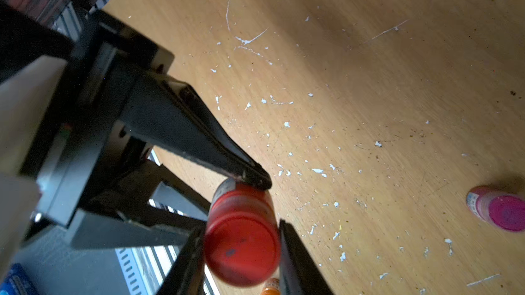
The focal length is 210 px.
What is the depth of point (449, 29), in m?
0.248
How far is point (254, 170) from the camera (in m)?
0.103
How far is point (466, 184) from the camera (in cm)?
23.3
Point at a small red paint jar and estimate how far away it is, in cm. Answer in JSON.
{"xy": [242, 247], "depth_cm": 8.2}
